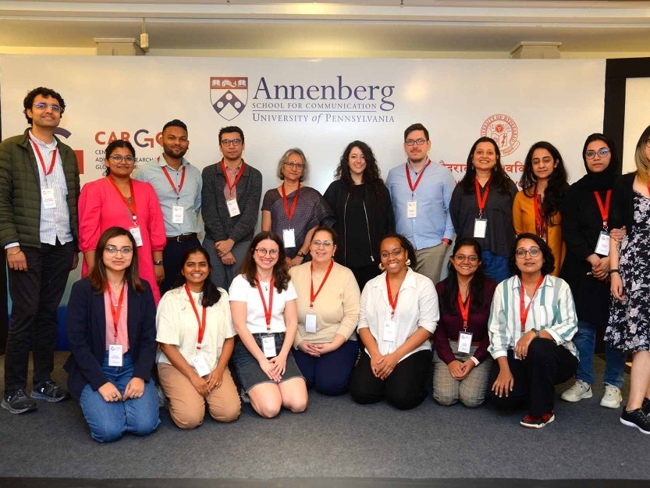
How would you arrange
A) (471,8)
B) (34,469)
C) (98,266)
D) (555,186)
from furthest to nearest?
(471,8), (555,186), (98,266), (34,469)

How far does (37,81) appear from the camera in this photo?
182 inches

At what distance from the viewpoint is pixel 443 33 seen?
489 cm

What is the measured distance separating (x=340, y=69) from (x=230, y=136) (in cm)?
140

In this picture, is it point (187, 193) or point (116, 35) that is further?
point (116, 35)

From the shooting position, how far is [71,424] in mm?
2934

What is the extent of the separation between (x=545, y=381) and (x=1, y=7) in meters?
4.91

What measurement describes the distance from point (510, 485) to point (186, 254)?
6.60 ft

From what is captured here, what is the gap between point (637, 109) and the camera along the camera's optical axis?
15.2 feet

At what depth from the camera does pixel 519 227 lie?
11.7ft

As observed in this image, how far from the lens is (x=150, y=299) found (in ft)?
9.78

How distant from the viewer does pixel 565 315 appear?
301 centimetres

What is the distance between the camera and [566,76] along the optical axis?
4.62 m

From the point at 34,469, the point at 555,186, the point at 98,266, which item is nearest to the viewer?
the point at 34,469

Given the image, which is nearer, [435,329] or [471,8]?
[435,329]

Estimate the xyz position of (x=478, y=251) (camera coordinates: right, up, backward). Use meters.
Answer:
(0.94, -0.04, -3.27)

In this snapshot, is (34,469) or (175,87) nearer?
(34,469)

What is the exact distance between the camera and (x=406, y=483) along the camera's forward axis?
2.26 metres

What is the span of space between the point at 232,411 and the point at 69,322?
97 cm

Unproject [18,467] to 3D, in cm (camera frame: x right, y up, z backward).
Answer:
(-137, -100, -243)

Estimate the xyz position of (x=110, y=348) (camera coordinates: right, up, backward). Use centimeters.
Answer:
(-112, -54, -283)

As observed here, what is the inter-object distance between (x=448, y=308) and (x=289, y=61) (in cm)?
262

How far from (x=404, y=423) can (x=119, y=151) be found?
231 cm
